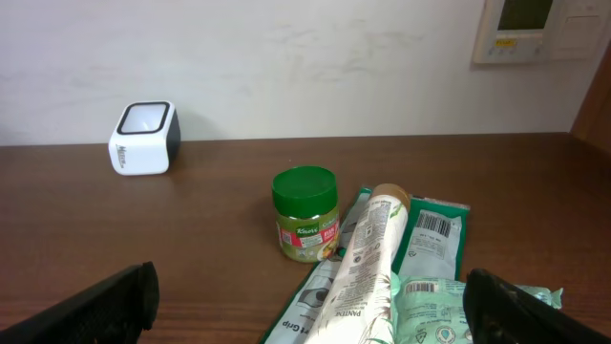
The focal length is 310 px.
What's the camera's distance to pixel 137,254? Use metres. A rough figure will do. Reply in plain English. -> From the viewpoint of this photo, pixel 137,254 is 0.34 metres away.
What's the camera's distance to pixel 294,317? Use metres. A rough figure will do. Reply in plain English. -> From the viewpoint of this photo, pixel 294,317 is 0.26 metres away.
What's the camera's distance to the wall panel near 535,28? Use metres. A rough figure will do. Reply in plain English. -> From the viewpoint of this photo, the wall panel near 535,28 is 0.53 metres away.
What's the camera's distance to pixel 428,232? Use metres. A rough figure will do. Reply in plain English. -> From the viewpoint of this photo, pixel 428,232 is 0.35 metres away.
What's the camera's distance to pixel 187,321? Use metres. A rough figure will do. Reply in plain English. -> From the viewpoint of this photo, pixel 187,321 is 0.27 metres away.
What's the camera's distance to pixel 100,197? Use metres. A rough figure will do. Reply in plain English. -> From the viewpoint of this photo, pixel 100,197 is 0.44 metres away.
